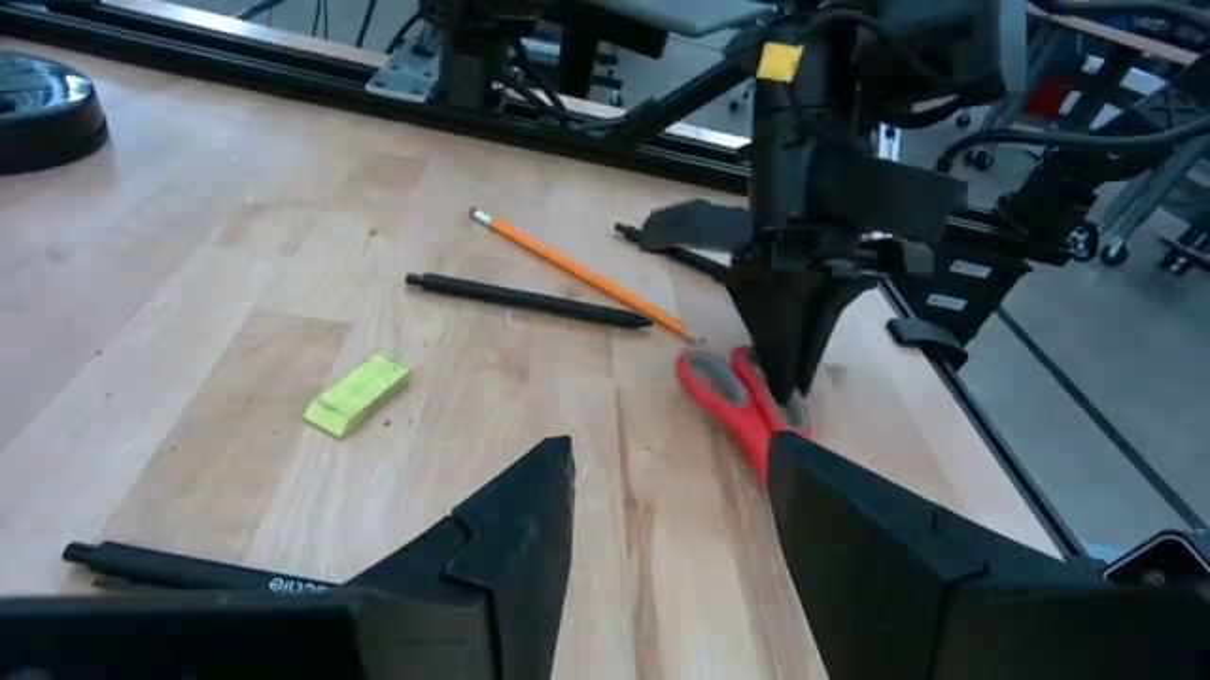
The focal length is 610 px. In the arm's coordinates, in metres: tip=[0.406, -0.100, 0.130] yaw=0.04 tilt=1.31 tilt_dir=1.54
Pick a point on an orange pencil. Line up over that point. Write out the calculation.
Orange pencil: at (494, 223)
Going straight down, the gripper lands: below the picture
Offset right in the picture: about -0.064 m
Offset up in the picture: about 0.317 m
Picture right, in the arm's axes = (cos(yaw), sin(yaw)) = (cos(0.04), sin(0.04)) = (0.999, 0.040)
Picture up, in the arm's axes = (-sin(yaw), cos(yaw)) = (-0.040, 0.999)
Move = offset right * picture right + offset up * picture up = -0.064 * (0.999, 0.040) + 0.317 * (-0.040, 0.999) = (-0.077, 0.314) m
Target = tip + move = (0.406, -0.100) + (-0.077, 0.314) = (0.329, 0.214) m
Distance to move = sqrt((-0.077)^2 + 0.314^2) = 0.323 m
Already lined up (within 0.02 m)? 0.323 >= 0.02, so no
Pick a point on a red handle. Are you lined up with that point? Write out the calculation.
Red handle: at (721, 393)
Going straight down, the gripper lands: below the picture
Offset right in the picture: about 0.084 m
Offset up in the picture: about 0.183 m
Picture right, in the arm's axes = (cos(yaw), sin(yaw)) = (cos(0.04), sin(0.04)) = (0.999, 0.040)
Picture up, in the arm's axes = (-sin(yaw), cos(yaw)) = (-0.040, 0.999)
Move = offset right * picture right + offset up * picture up = 0.084 * (0.999, 0.040) + 0.183 * (-0.040, 0.999) = (0.077, 0.186) m
Target = tip + move = (0.406, -0.100) + (0.077, 0.186) = (0.483, 0.086) m
Distance to move = sqrt(0.077^2 + 0.186^2) = 0.201 m
Lined up (within 0.02 m)? 0.201 >= 0.02, so no
